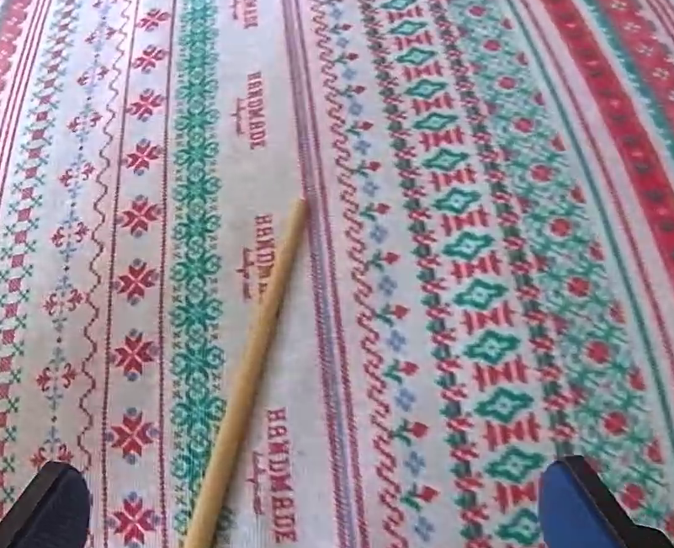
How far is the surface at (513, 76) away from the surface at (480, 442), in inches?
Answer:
Roughly 5.6in
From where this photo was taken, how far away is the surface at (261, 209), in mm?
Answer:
Roughly 224mm
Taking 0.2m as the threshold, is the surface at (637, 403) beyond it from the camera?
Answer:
No
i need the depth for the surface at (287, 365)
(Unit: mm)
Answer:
Roughly 193mm
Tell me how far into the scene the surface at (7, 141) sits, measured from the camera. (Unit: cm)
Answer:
Roughly 26.9cm
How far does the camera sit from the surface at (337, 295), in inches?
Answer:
Roughly 7.9in
